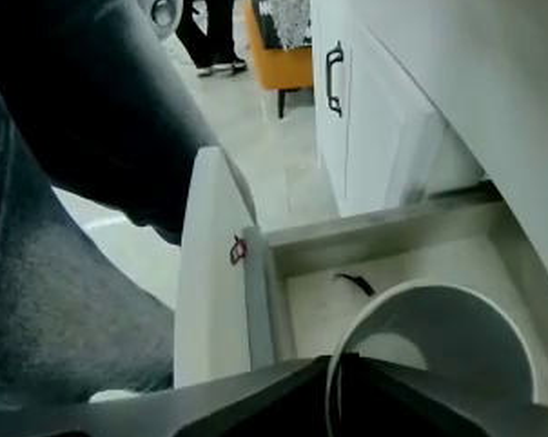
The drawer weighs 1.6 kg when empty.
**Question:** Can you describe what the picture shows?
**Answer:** A wrist or gripper camera looks down past a pale cup into an open white drawer, with someone's legs in jeans close by and an orange seat in the background.

**Question:** Which is farther out, the white cup at (459, 330) or the open drawer at (385, 225)?
**Answer:** open drawer

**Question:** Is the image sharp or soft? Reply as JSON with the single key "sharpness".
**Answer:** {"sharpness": "soft"}

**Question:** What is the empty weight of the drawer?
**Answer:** The drawer weighs 1.6 kg when empty.

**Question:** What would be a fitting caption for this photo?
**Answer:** A pale cup is held over an open drawer.

